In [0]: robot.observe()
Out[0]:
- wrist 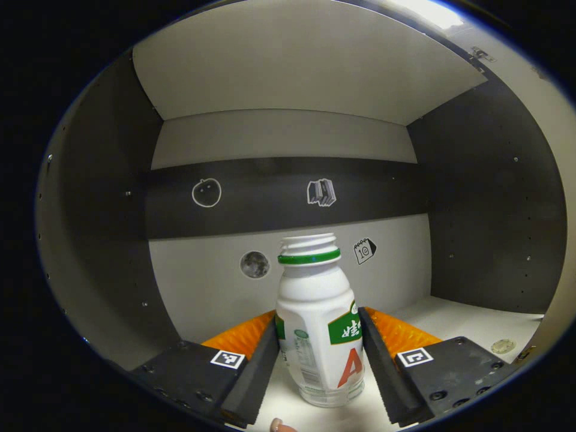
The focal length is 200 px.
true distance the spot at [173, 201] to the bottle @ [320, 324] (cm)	22.8
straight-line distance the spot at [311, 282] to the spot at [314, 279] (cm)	0.3
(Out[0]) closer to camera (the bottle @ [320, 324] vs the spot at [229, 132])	bottle @ [320, 324]
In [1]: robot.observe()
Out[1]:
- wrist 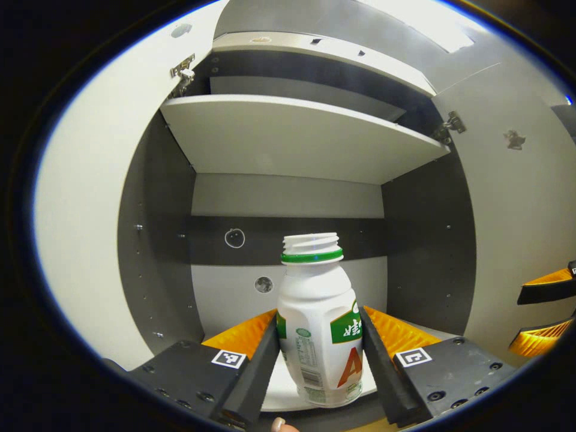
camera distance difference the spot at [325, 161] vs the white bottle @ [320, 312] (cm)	26.4
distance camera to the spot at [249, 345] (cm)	8.4
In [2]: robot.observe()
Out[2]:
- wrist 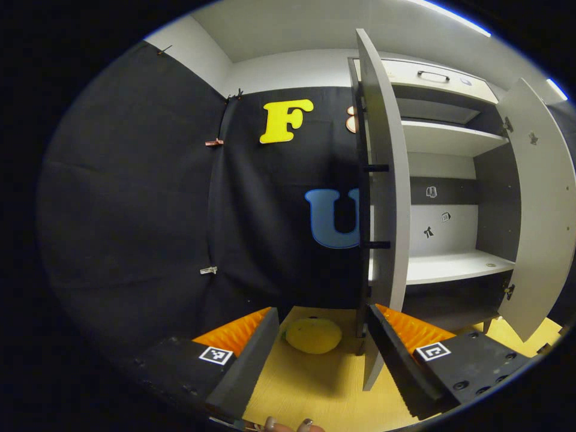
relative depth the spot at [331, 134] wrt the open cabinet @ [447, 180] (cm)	37.8
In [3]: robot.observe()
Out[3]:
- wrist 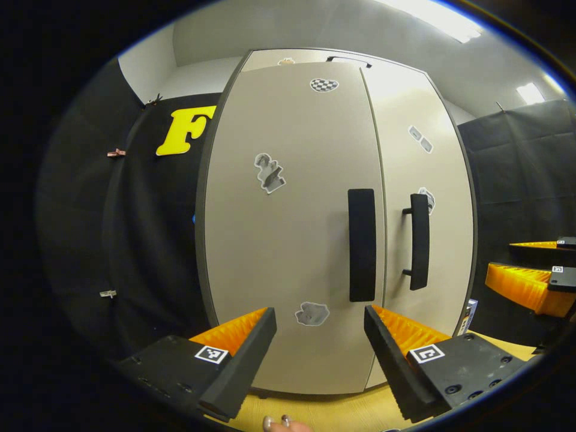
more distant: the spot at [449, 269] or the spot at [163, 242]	spot at [163, 242]
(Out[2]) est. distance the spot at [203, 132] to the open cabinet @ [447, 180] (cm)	110.7
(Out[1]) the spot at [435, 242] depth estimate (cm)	29.1
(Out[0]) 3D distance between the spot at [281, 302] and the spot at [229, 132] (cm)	23.9
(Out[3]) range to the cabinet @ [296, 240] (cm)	25.1
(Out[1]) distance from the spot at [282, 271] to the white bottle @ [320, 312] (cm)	30.2
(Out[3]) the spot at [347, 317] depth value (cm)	23.6
